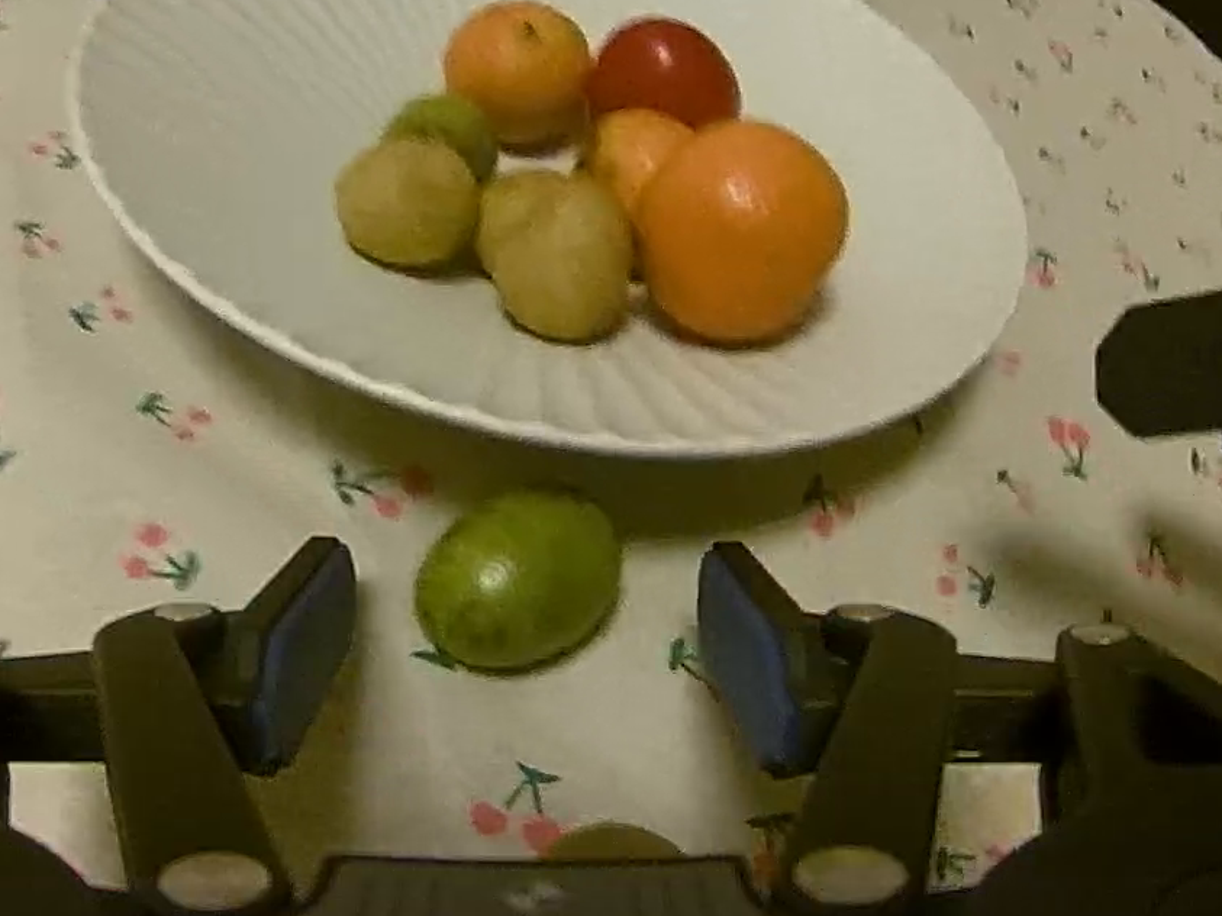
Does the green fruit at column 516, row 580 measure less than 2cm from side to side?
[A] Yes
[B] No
B

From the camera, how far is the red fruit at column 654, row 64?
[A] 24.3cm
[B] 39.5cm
A

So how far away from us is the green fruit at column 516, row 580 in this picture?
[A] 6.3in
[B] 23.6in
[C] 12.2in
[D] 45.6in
A

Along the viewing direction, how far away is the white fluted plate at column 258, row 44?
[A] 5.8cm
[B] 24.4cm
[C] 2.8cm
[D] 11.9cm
B

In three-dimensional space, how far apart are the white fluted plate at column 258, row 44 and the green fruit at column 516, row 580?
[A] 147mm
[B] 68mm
A

